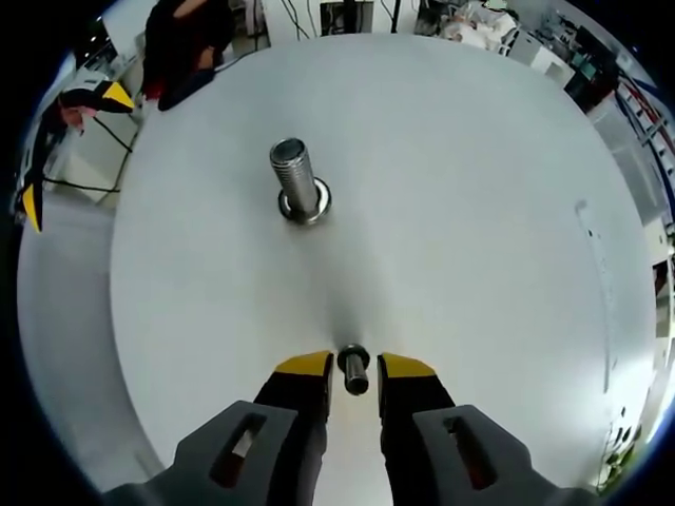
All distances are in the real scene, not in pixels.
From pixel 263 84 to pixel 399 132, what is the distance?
0.190 meters

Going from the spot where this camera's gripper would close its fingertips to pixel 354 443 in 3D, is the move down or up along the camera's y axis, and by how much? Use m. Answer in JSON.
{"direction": "down", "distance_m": 0.068}

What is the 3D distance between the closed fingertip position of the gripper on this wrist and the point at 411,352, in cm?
4.1

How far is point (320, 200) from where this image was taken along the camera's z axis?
0.143 meters

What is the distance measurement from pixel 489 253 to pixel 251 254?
0.597ft

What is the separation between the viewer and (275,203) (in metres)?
0.162

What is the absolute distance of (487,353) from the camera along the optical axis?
0.131 meters

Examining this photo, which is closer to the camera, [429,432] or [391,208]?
[429,432]

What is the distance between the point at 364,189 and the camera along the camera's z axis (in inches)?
6.47

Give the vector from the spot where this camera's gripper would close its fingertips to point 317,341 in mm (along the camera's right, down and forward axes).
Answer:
(-22, -8, 11)

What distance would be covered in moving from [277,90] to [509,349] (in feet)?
1.159

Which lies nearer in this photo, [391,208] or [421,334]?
[421,334]

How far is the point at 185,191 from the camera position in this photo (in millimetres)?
168

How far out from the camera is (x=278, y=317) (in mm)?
141

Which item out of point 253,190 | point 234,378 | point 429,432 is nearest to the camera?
point 429,432

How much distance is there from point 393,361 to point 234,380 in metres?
0.114

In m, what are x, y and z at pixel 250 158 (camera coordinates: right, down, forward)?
(-0.085, -0.089, 0.175)

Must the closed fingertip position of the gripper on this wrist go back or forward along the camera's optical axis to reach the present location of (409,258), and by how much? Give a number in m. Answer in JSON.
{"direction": "forward", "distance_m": 0.025}

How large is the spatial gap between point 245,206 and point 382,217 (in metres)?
0.107

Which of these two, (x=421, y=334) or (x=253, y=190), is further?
(x=253, y=190)

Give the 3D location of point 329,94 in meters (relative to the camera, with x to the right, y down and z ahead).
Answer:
(-0.017, -0.179, 0.198)

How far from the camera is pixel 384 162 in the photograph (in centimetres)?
17.1

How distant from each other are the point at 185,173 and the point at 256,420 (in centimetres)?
22.9

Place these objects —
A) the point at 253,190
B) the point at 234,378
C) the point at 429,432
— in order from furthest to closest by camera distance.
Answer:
1. the point at 253,190
2. the point at 234,378
3. the point at 429,432

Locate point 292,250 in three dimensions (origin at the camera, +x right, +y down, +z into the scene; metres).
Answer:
(-0.036, -0.005, 0.152)

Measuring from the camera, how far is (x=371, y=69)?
0.216 meters

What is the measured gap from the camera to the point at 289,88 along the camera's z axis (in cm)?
20.4
